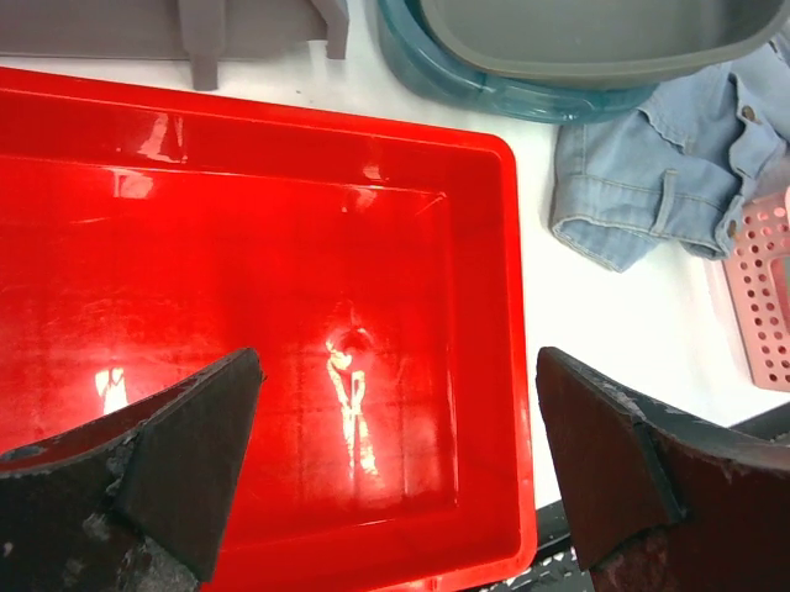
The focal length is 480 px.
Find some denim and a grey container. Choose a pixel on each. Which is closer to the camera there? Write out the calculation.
Denim: at (668, 172), depth ~ 43.2 cm
Grey container: at (588, 43), depth ~ 37.4 cm
Depths: 37.4 < 43.2
Closer: grey container
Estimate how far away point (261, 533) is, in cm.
31.8
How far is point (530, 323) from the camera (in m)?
0.414
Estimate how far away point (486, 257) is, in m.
0.345
